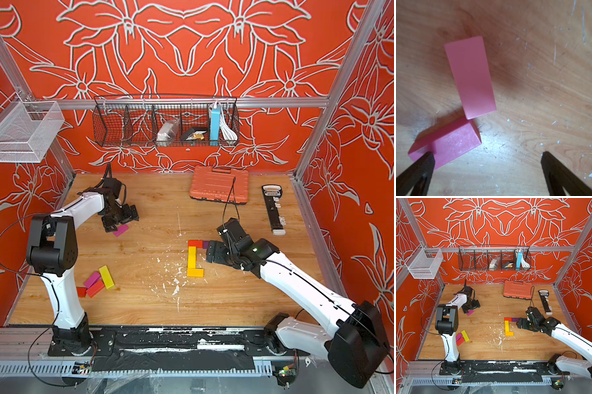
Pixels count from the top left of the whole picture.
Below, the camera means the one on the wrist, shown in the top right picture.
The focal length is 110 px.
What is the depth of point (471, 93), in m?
0.09
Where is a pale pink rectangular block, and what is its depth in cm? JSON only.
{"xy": [470, 77], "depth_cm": 8.8}
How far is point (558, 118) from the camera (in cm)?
14.1
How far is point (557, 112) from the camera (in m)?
0.14
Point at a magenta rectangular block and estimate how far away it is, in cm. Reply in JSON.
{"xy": [447, 145], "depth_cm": 10.0}
